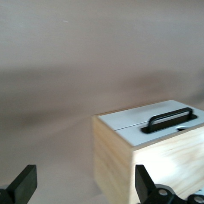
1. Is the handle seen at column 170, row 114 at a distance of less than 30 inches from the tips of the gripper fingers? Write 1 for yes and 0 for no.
1
